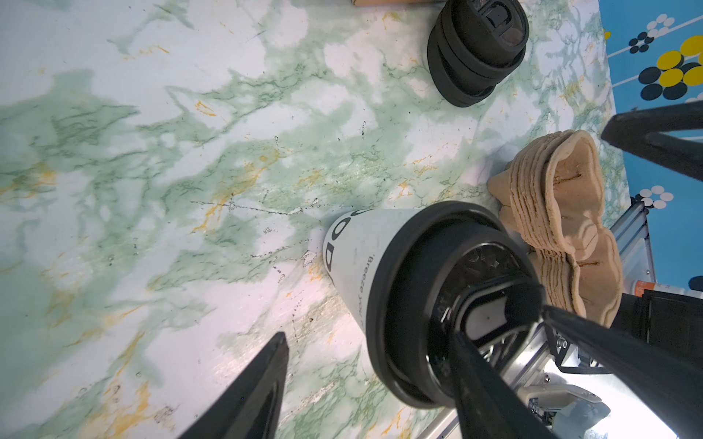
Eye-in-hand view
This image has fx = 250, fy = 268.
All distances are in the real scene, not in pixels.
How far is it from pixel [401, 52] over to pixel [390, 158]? ~97 millimeters
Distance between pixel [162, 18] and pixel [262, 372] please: ~199 millimeters
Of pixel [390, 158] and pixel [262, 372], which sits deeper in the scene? Pixel [390, 158]
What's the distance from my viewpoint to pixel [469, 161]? ~280 millimeters
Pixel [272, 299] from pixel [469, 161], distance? ~238 millimeters
